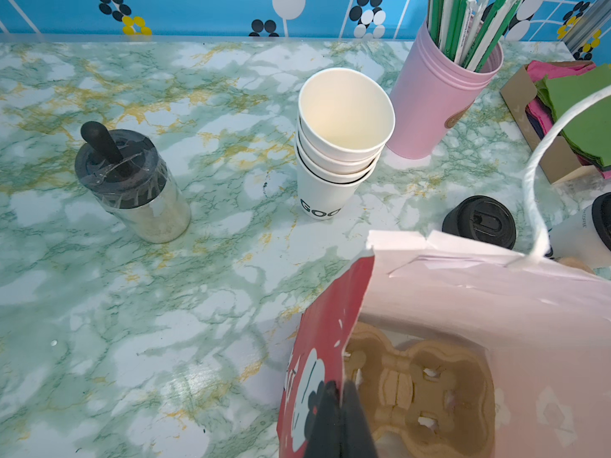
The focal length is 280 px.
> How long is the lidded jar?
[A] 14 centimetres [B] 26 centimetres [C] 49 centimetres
[A] 14 centimetres
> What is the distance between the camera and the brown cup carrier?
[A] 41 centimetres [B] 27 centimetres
[B] 27 centimetres
